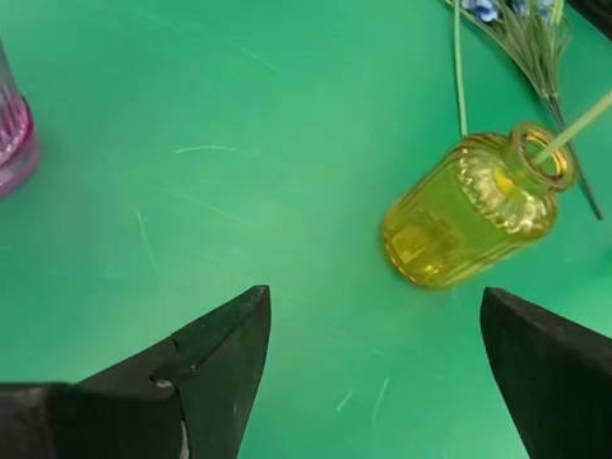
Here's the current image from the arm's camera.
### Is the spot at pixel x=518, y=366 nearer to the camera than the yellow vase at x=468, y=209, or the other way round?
The spot at pixel x=518, y=366

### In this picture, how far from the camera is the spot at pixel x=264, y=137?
Roughly 25.0cm

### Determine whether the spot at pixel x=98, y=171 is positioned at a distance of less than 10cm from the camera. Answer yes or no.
No

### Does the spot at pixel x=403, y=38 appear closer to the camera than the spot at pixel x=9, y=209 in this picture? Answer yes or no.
No

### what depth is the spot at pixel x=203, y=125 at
Roughly 23.8cm

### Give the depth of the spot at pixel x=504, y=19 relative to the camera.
Roughly 39.2cm

